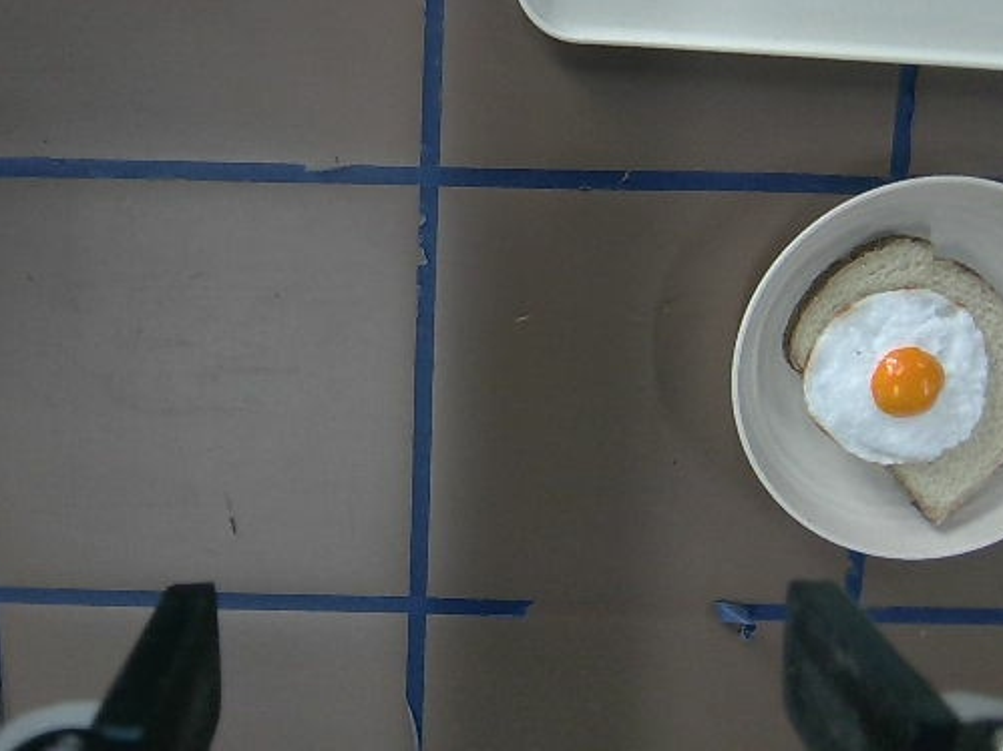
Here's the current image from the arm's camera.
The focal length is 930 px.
**Tapping the egg-bearing slice near (x=895, y=370) on its left edge sends it which way, away from the centre or toward the centre of the image? Answer in JSON.**
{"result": "away from the centre"}

**Sliding the camera sideways to centre the egg-bearing slice near (x=895, y=370), which way should it move, left or right? Answer in JSON.**
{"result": "right"}

